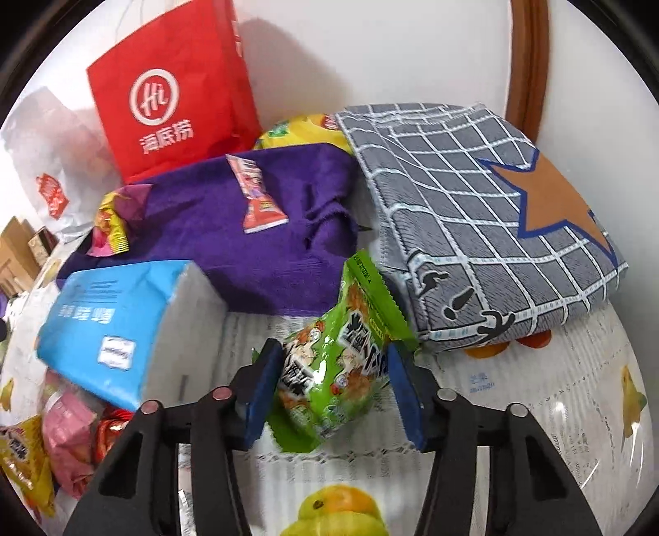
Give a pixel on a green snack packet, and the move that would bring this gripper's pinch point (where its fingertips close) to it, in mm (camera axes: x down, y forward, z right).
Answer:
(338, 371), offset (-2, -36, 1)

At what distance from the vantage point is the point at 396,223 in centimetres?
14.8

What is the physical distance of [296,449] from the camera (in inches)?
3.82

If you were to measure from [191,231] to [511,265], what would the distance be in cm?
28.5

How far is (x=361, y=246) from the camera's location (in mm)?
201

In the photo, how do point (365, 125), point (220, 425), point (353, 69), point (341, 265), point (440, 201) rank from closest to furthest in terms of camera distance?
1. point (220, 425)
2. point (341, 265)
3. point (440, 201)
4. point (365, 125)
5. point (353, 69)

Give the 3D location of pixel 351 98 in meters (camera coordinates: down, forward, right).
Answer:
(-0.291, 0.331, 0.028)

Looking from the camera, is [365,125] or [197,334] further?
[365,125]

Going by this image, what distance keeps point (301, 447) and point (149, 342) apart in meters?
0.083

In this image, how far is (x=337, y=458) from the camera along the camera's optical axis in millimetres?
104

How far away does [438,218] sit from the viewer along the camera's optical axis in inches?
6.15

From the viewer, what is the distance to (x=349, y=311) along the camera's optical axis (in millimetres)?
102

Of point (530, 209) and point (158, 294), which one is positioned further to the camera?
point (530, 209)

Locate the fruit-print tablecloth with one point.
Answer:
[549, 385]

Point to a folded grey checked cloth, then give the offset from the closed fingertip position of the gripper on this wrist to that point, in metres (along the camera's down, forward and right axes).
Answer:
[474, 215], offset (-0.089, 0.049, 0.112)

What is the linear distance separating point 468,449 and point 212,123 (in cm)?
36.2

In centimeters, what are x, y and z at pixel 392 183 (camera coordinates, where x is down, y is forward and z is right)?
(-6.9, 16.8, 4.2)

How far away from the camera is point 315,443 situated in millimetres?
98

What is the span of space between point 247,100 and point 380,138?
211mm

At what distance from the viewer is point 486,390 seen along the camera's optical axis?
0.117 metres
